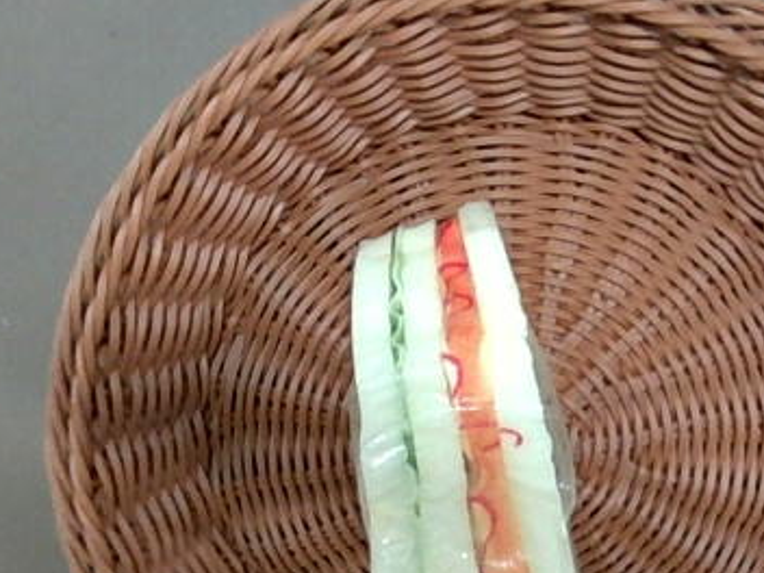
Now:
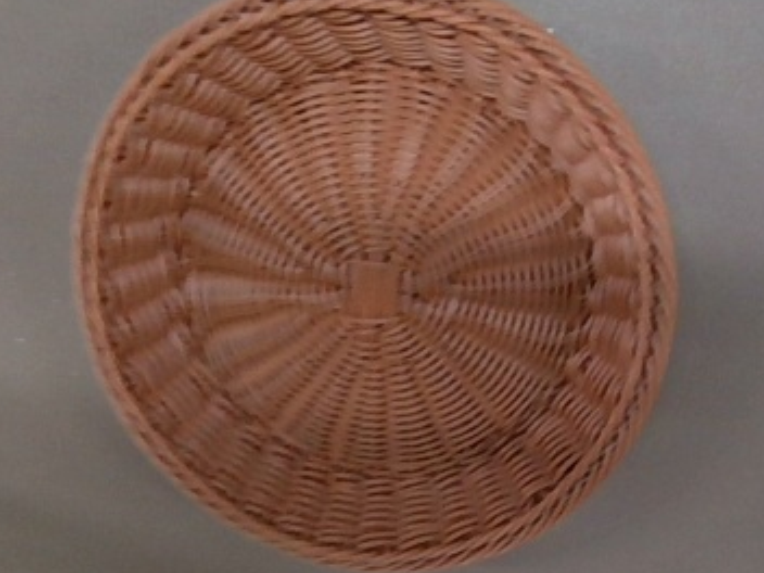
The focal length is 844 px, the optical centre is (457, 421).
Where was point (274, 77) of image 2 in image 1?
[470, 99]
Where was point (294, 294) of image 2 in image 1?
hidden
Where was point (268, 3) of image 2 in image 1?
out of view
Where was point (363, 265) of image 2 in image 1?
hidden
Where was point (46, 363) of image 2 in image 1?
out of view
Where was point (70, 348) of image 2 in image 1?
[1, 398]
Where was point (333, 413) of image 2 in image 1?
out of view
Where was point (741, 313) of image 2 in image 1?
out of view
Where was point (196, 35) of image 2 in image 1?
out of view
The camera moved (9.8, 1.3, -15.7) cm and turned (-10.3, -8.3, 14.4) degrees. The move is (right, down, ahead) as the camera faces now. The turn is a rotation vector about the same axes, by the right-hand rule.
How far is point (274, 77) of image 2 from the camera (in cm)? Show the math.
Match in image 1: (470, 99)
Lens distortion: small
Without the rotation = (470, 99) rotated by (10.3, 8.3, -14.4) degrees = (490, -99)
Parallax in x = 490 - 274 = 216 px
Pixels from centre = 490 - 457 = 33 px
Depth = (focal length * move right - pixels from centre * move ahead) / parallax = (844 * 9.8 - 33 * (-15.7)) / 216 = (8271.2 - (-518.1)) / 216 = 8789.3 / 216 = 40.7 cm
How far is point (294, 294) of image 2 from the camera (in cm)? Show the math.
Match in image 1: hidden, so can't triangulate
Estimated depth ~ 45.2 cm
